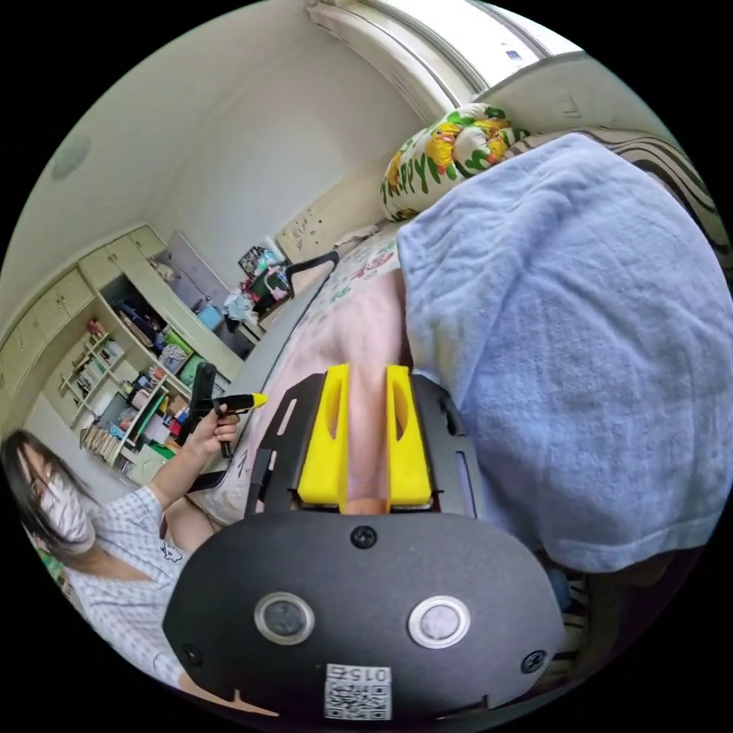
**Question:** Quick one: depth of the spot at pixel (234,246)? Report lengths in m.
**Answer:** 2.11 m

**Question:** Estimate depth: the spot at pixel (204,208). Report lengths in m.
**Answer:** 1.74 m

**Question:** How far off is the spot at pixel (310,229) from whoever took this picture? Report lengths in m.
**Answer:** 1.96 m

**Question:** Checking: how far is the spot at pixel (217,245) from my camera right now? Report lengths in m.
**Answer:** 2.09 m

